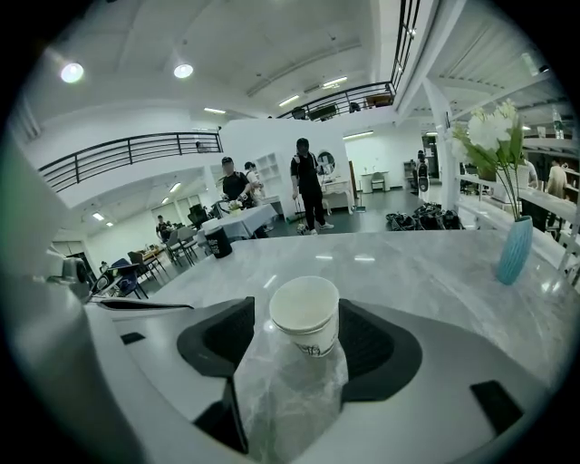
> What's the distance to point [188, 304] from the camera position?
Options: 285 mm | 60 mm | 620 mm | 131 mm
285 mm
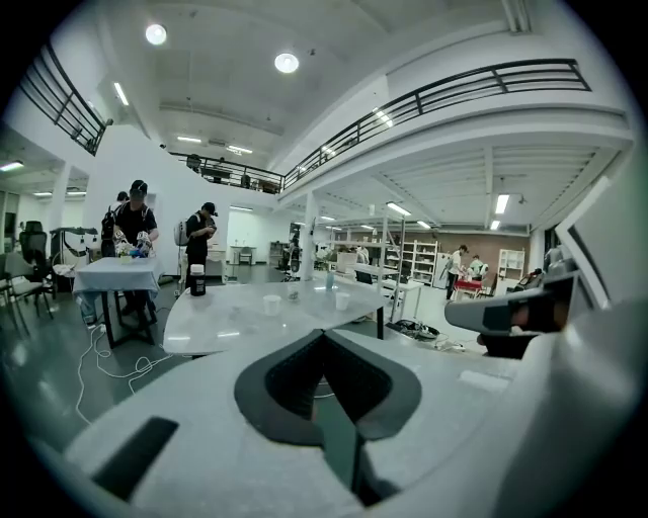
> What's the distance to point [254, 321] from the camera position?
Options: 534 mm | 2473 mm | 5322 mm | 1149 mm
534 mm
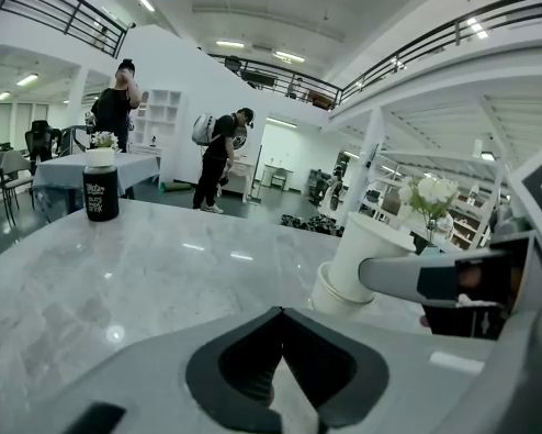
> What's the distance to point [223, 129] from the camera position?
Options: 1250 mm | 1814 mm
1814 mm
